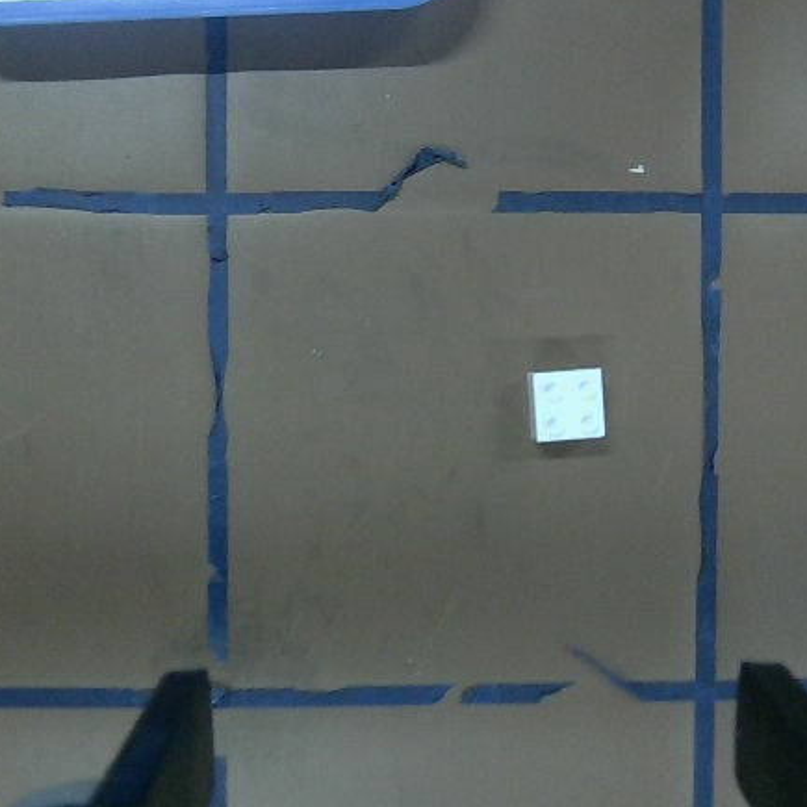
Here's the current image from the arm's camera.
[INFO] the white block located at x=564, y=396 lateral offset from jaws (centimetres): 6.0 right
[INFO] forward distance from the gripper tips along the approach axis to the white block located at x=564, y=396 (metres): 0.241
